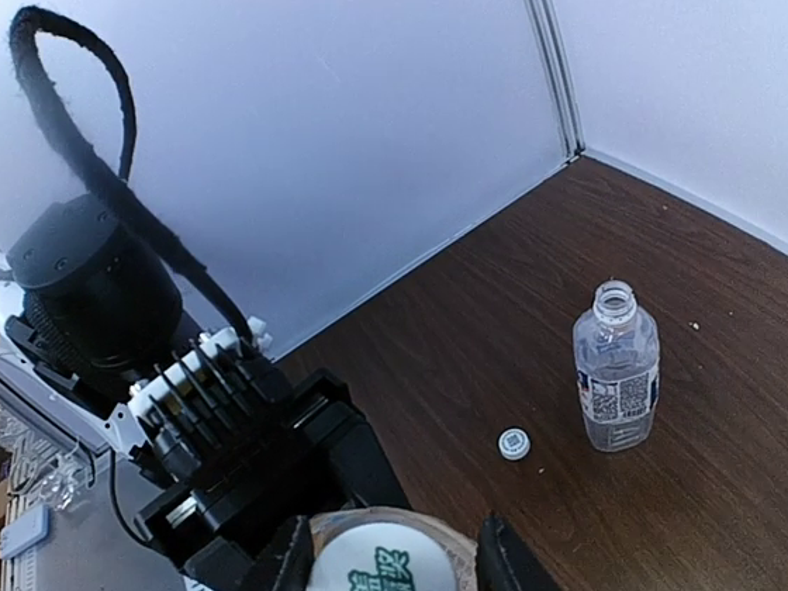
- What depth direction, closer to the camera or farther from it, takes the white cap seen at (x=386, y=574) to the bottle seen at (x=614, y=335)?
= farther
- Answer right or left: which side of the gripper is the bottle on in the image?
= right
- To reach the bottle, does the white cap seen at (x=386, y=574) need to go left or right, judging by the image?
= right
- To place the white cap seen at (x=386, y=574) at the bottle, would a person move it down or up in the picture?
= up
